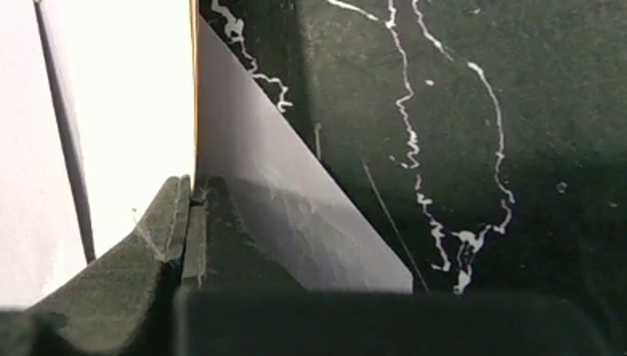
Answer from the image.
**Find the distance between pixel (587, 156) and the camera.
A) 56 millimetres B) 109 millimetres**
B) 109 millimetres

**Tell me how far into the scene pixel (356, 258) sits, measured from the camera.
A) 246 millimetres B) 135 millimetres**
B) 135 millimetres

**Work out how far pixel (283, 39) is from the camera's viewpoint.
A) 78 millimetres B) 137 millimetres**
B) 137 millimetres

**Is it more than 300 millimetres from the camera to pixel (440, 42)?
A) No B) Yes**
A) No

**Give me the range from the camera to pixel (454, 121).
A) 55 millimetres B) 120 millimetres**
B) 120 millimetres

